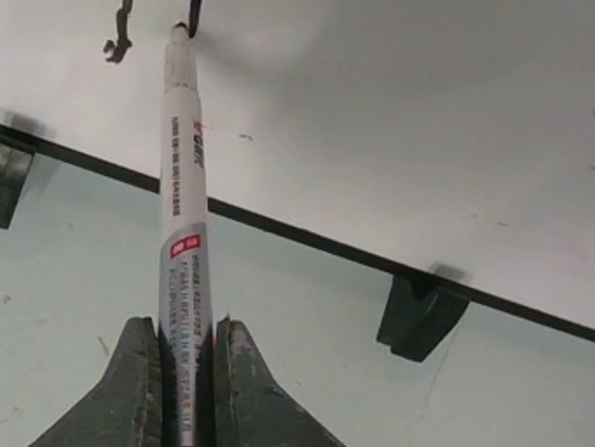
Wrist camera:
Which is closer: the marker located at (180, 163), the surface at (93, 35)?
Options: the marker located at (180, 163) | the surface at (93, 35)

the marker located at (180, 163)

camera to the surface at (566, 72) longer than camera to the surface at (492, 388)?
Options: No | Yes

No

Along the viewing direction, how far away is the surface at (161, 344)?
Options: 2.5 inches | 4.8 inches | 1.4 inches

4.8 inches

